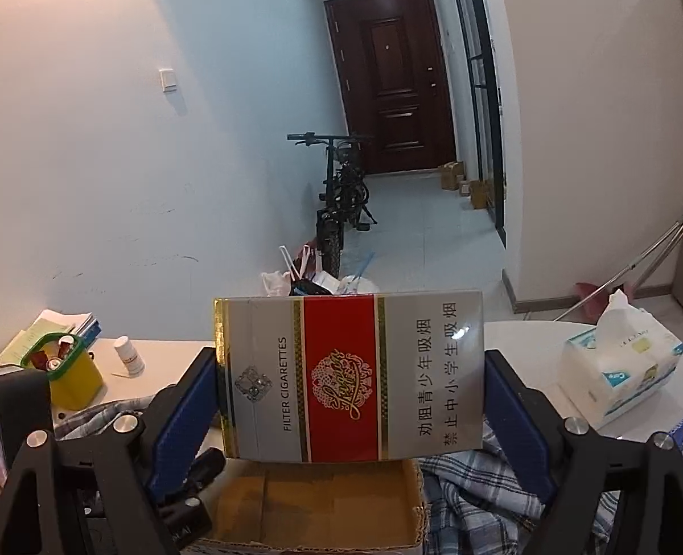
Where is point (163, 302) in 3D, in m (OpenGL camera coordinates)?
(-0.599, -0.090, -1.069)

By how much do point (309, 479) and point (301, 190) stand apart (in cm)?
219.6

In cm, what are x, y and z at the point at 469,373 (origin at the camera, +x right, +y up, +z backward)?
(4.0, -3.0, -10.1)

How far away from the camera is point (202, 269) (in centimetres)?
128.9

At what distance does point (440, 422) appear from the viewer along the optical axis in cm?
10.0

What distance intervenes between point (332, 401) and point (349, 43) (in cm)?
403.7

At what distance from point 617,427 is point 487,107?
2270 mm

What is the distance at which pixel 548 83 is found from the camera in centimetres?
97.9

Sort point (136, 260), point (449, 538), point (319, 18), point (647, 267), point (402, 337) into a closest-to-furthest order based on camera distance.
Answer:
1. point (402, 337)
2. point (449, 538)
3. point (136, 260)
4. point (647, 267)
5. point (319, 18)

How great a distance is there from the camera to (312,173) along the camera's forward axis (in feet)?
8.466

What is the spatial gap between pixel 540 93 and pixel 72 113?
153.6 centimetres

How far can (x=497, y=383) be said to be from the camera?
0.301 feet

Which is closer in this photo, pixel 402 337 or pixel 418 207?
pixel 402 337

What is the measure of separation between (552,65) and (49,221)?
5.477ft

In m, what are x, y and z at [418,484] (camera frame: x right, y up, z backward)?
(0.049, -0.135, -0.195)

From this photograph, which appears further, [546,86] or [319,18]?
[319,18]

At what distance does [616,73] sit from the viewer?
857 mm

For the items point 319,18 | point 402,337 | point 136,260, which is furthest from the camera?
point 319,18

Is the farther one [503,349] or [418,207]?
[418,207]

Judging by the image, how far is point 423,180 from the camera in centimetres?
352.7

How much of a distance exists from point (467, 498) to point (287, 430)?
9.05 inches

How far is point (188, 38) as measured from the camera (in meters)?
1.104

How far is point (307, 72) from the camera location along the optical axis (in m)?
2.481
